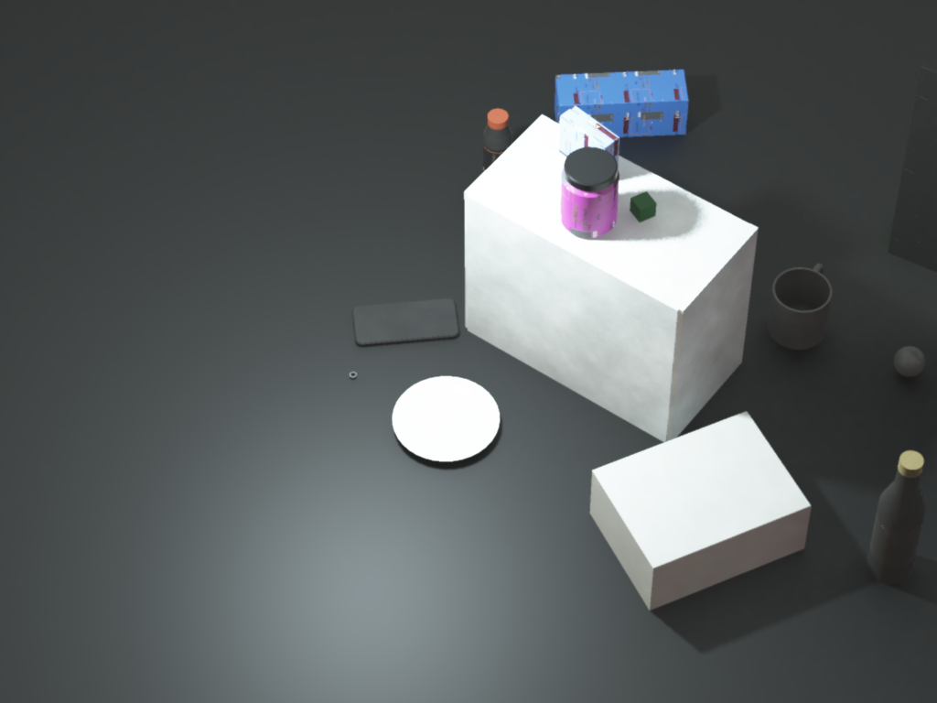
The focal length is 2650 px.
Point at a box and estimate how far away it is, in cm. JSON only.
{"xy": [628, 101], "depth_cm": 392.4}
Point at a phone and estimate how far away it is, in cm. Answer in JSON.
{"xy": [405, 322], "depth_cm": 374.0}
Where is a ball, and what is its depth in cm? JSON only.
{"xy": [909, 361], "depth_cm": 365.4}
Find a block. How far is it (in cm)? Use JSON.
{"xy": [642, 207], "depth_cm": 347.6}
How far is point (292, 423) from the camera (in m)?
3.637
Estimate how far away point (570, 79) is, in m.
3.954
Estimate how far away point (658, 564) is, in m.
3.369
